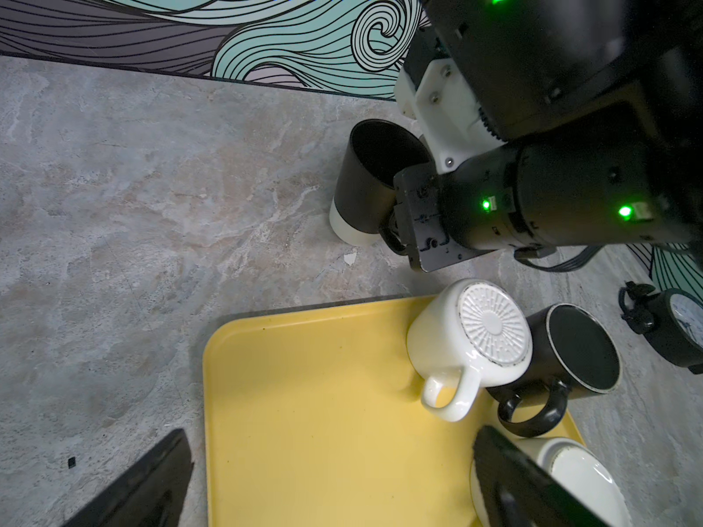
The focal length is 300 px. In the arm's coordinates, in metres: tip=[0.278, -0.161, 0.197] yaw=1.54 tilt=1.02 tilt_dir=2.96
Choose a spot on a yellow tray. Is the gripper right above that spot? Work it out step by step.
Yellow tray: pixel (327, 411)
Spot straight below the gripper: (273, 455)
Gap right in the image ≈ 0.046 m
Gap up in the image ≈ 0.033 m
Image right, in the arm's axes = (cos(yaw), sin(yaw)) = (cos(1.54), sin(1.54)) = (0.031, 1.000)
Image up, in the arm's axes = (-sin(yaw), cos(yaw)) = (-1.000, 0.031)
Move = gap right × image right + gap up × image up = 0.046 × (0.031, 1.000) + 0.033 × (-1.000, 0.031) = (-0.032, 0.047) m
Target = tip + move = (0.278, -0.161) + (-0.032, 0.047) = (0.246, -0.114) m
Length of the move = √((-0.032)² + 0.047²) = 0.057 m
Lined up (within 0.02 m)? 0.057 ≥ 0.02, so no
